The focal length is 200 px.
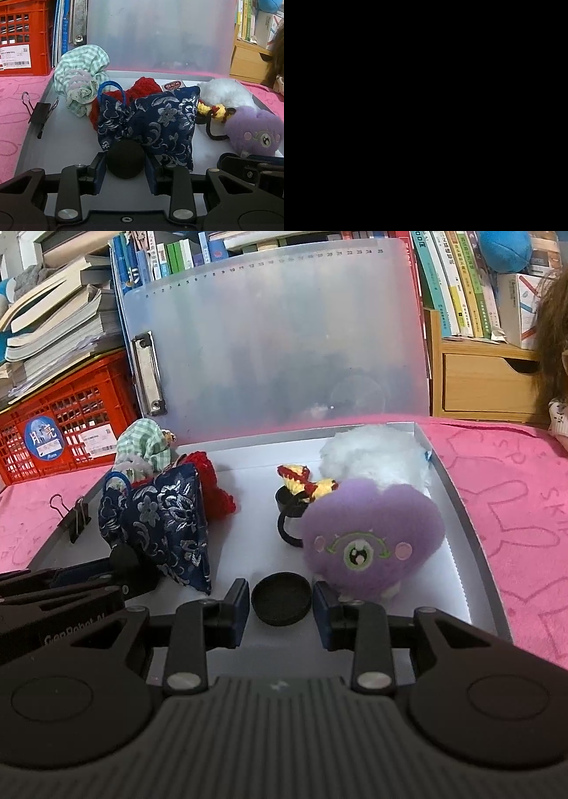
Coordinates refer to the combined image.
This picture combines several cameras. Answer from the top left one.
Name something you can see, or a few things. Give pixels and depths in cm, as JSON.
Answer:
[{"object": "black ball", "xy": [126, 159], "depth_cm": 14.8}]

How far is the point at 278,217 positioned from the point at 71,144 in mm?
177

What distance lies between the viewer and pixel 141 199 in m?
0.148

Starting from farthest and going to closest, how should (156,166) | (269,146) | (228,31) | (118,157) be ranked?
(228,31)
(269,146)
(118,157)
(156,166)

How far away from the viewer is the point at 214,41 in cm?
36.1

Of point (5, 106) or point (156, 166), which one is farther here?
point (5, 106)

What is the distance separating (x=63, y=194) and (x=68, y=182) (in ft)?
0.034

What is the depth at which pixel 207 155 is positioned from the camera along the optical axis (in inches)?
7.92

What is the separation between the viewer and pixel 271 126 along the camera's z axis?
0.630ft

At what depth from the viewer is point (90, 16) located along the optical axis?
0.281 m

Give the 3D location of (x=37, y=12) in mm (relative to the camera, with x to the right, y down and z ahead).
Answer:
(-164, -165, 251)

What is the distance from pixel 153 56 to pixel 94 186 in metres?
0.298

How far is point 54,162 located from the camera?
0.159 meters

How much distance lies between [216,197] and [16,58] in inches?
14.02

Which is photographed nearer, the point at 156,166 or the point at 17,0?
the point at 156,166

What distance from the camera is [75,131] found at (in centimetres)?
19.7

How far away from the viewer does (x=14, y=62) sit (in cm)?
28.8

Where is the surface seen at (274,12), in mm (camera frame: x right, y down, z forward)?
(347, -256, 363)
